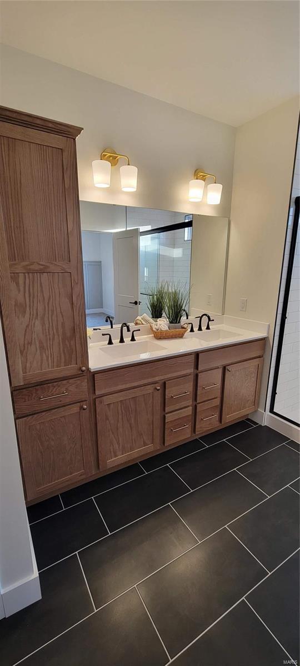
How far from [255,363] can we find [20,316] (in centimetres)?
192

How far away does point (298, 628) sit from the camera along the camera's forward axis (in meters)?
1.15

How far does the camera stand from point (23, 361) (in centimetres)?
142

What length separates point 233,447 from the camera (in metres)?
2.29

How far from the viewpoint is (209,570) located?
1.36m

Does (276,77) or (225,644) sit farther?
(276,77)

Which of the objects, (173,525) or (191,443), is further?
(191,443)

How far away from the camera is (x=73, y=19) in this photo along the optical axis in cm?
137

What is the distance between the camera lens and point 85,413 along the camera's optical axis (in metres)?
1.67

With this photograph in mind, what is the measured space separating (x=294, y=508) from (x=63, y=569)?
1.36 m

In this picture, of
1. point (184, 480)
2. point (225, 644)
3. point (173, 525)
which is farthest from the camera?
point (184, 480)

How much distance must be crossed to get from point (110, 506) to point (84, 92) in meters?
2.60

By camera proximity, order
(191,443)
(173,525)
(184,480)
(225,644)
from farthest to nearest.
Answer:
(191,443), (184,480), (173,525), (225,644)

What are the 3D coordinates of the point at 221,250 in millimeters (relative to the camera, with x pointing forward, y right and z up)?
(2719, 703, 806)

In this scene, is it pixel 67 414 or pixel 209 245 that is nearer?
pixel 67 414

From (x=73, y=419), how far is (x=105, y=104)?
6.73 ft

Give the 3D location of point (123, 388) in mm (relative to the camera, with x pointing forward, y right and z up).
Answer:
(1774, -168, -353)

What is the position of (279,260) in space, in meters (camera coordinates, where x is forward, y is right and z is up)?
(2.27, 1.05, 0.60)

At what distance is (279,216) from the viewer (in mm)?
2221

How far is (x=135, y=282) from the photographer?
2.31 meters

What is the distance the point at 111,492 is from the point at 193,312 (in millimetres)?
1664

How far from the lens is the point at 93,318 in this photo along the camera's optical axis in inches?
84.1

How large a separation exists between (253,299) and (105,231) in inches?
56.4
